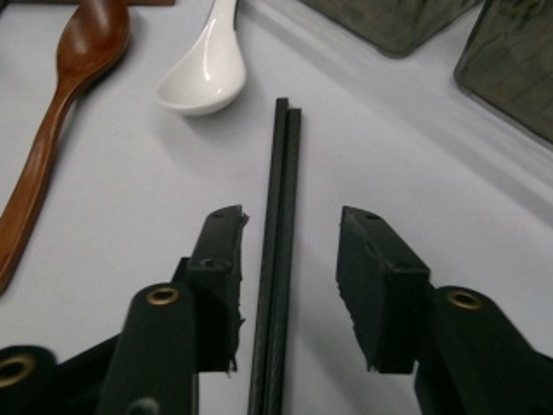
Question: How much greater is the camera distance to the spot at pixel (28, 73) than to the spot at pixel (277, 363), in centimeters?
Answer: 8.7

Question: How far apart are the spot at pixel (464, 303) and the spot at pixel (277, 363) in real space, point to point, in centimeters?
Answer: 7.5

Question: Give me the depth of the spot at pixel (28, 236). [centimeters]
Answer: 15.9

Question: Judging from the image, how far is the spot at pixel (531, 42) from the spot at pixel (241, 377), in centimeters?
Answer: 15.9

Question: Roughly how much farther back than the spot at pixel (464, 303) is the spot at pixel (241, 377), in centimeters?
Answer: 5.8

Question: For the spot at pixel (11, 149) and the spot at pixel (531, 42), which is farther from the camera?
Answer: spot at pixel (11, 149)

Question: how far between the spot at pixel (11, 149) and the spot at pixel (28, 236)
[centimeters]
Answer: 5.8

